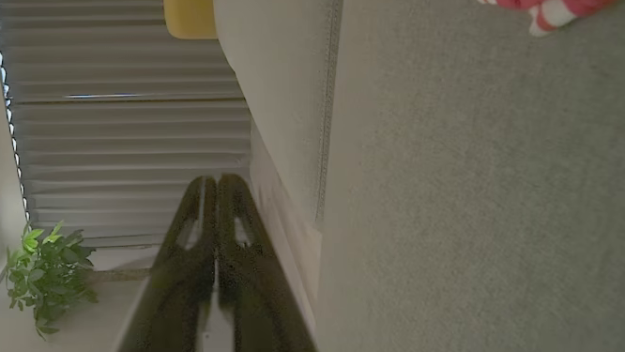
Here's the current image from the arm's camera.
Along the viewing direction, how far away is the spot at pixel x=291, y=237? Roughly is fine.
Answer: 245 cm
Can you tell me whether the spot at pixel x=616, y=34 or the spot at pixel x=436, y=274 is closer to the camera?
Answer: the spot at pixel x=616, y=34
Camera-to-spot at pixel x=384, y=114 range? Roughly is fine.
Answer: 29 cm
